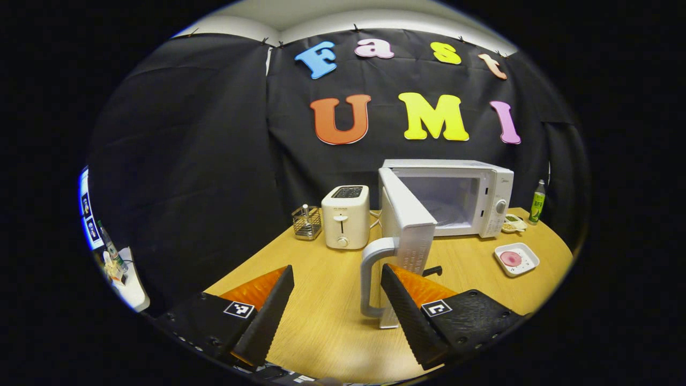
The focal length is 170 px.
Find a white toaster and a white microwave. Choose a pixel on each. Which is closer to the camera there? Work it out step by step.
White toaster: pixel (346, 200), depth ~ 43.2 cm
White microwave: pixel (461, 188), depth ~ 49.0 cm
Comparison: 43.2 < 49.0
Closer to the camera: white toaster
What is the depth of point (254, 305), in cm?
7.4
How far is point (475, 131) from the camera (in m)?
0.601
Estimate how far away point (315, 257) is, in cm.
43.0
